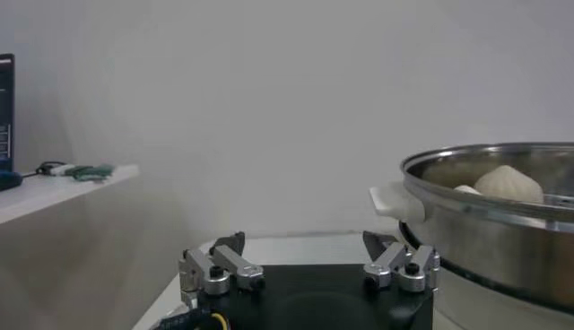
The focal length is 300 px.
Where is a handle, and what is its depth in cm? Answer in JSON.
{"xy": [397, 205], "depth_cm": 28.8}
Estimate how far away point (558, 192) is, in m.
0.383
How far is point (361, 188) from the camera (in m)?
0.669
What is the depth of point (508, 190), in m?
0.357
